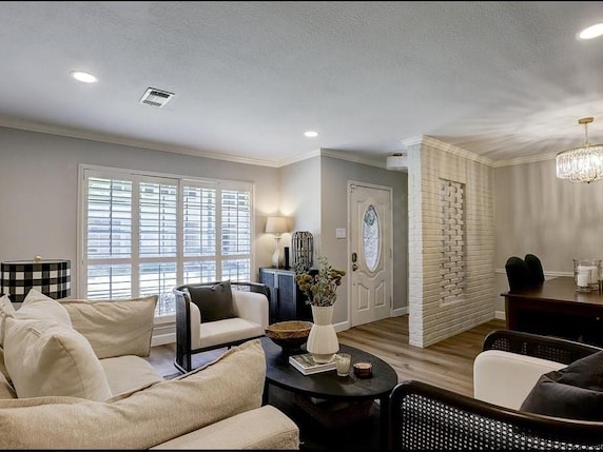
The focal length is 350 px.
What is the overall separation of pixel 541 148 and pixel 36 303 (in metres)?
5.26

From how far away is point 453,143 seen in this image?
421cm

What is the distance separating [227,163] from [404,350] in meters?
3.15

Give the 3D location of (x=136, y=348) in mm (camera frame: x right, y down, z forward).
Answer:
(-1113, 827, 2427)

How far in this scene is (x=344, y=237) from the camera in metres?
4.72

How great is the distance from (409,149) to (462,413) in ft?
11.0

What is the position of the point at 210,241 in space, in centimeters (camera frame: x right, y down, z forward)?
(-115, 20, 451)

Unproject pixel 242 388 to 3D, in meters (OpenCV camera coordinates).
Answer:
(-0.17, 0.47, 1.04)

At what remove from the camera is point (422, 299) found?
3.87 metres

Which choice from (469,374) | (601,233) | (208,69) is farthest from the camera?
(601,233)

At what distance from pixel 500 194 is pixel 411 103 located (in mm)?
3130

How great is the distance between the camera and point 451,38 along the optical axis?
193cm

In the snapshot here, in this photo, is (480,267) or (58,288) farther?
(480,267)

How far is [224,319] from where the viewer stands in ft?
11.3

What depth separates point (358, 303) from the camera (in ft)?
16.0

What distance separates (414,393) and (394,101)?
2317 mm

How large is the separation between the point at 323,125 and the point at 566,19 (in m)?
2.12

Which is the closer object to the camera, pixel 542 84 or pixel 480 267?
pixel 542 84

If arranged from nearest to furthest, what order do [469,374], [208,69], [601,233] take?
[208,69]
[469,374]
[601,233]

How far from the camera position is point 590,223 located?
4429 mm

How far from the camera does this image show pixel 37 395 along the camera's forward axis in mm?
1119

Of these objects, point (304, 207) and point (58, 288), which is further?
point (304, 207)

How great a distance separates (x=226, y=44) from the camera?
2015 mm
